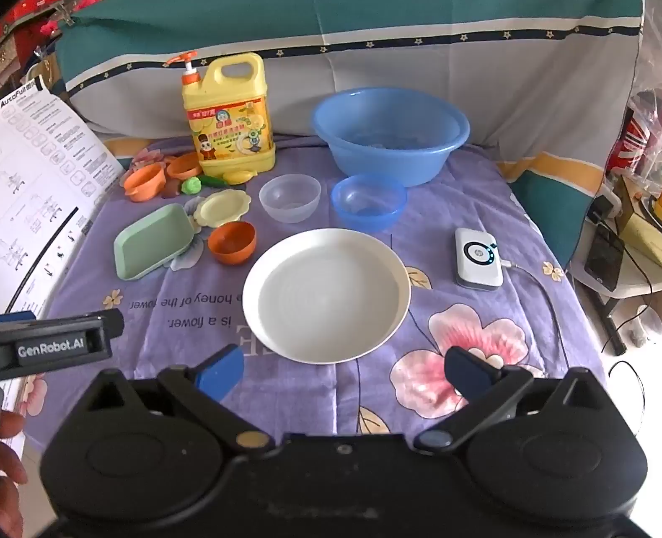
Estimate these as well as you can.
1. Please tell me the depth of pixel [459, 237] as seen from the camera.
37.4 centimeters.
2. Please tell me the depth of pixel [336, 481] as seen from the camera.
4.4 centimeters.
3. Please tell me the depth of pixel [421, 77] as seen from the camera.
48.4 centimeters.
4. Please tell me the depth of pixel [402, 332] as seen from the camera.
31.2 centimeters.
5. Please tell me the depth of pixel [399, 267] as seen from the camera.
34.3 centimeters.
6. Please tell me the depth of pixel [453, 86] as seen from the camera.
47.6 centimeters.
